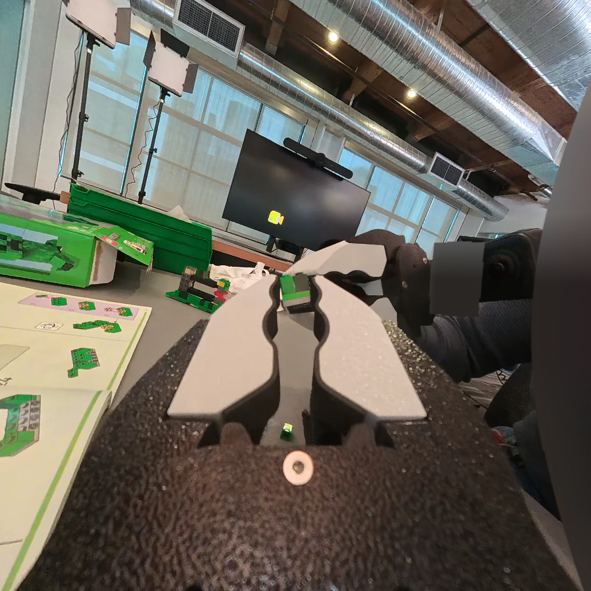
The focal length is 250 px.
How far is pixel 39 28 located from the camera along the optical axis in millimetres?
2733

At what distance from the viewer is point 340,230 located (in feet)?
10.472

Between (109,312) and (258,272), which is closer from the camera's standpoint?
(109,312)

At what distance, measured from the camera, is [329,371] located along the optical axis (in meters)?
0.075

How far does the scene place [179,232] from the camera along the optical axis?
1.881 ft

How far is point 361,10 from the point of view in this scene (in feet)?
6.380

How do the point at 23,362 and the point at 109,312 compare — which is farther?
the point at 109,312

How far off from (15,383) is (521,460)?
1.578 ft

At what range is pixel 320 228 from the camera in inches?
122.31

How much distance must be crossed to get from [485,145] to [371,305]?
479.9cm

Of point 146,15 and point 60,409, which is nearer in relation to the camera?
point 60,409

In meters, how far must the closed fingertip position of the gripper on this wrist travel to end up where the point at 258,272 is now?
0.681

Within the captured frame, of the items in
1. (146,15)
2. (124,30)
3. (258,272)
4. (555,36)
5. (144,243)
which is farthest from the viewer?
(146,15)

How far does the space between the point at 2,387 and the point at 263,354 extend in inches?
6.38

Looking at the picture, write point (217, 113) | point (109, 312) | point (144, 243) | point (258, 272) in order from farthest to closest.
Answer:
point (217, 113) > point (258, 272) > point (144, 243) > point (109, 312)

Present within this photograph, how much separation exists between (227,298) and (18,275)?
0.318 m

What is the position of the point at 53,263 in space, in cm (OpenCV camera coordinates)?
(-31.3, -4.2, 32.0)

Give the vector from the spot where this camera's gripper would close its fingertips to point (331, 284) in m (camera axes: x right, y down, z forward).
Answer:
(0.017, 0.004, -0.027)

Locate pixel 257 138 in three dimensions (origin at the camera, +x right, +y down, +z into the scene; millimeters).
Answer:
(-404, -1683, 2656)

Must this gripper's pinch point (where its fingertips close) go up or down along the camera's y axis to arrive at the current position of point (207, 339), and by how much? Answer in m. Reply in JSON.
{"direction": "down", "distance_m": 0.024}

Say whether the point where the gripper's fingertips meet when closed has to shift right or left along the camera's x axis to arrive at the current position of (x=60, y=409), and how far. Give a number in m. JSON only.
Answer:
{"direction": "left", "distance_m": 0.126}

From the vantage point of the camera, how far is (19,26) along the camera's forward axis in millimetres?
2673

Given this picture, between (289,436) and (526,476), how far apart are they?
28.3cm

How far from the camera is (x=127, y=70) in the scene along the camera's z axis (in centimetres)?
333.6

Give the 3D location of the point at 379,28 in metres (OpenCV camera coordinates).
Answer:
(0.685, -2.178, 2.025)

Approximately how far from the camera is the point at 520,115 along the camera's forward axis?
8.160 feet

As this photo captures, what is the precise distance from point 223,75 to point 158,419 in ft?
15.725
